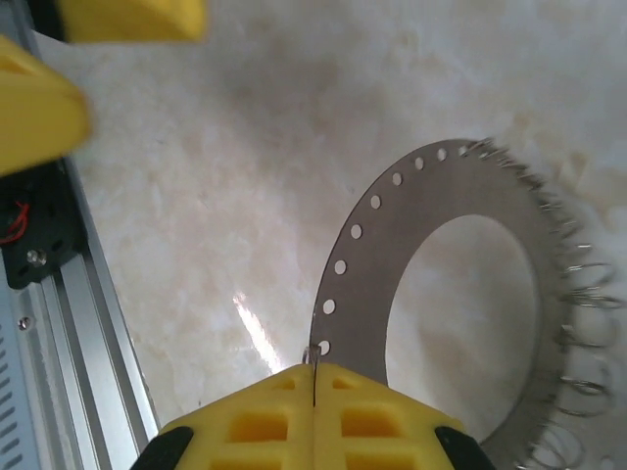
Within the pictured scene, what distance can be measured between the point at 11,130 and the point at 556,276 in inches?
8.47

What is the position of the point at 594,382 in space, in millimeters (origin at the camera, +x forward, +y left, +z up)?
(171, -126, -64)

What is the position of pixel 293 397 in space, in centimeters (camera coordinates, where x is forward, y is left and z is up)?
(7.4, 0.4, -3.0)

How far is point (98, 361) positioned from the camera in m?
0.259

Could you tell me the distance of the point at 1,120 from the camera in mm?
77

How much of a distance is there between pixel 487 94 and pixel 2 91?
0.229m

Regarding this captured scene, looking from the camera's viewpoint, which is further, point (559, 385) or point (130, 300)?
point (130, 300)

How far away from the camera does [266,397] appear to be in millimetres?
74

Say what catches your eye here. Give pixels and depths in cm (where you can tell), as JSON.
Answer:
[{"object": "keyring", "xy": [364, 257]}, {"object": "aluminium rail", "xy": [88, 294], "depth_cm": 27.9}]

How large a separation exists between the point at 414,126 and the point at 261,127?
0.106 metres

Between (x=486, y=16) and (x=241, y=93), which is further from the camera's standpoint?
(x=241, y=93)

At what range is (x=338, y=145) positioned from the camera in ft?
0.810

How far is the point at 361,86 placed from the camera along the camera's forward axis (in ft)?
0.834

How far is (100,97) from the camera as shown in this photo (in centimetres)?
33.7

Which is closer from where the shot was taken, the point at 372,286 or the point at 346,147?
the point at 372,286

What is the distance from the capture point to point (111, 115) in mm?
325

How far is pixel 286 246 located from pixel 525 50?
0.602 feet

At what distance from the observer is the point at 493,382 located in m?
0.183
